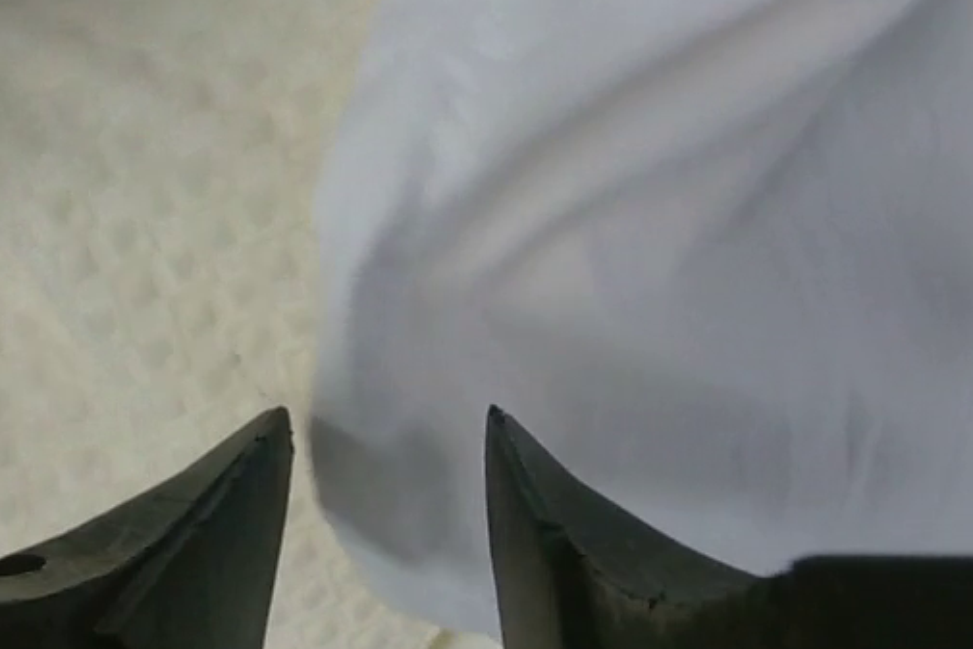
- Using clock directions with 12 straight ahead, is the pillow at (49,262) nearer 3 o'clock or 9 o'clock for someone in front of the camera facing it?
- 3 o'clock.
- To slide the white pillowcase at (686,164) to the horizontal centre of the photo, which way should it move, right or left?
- Left.
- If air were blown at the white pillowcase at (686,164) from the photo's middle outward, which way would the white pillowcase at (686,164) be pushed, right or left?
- Right.
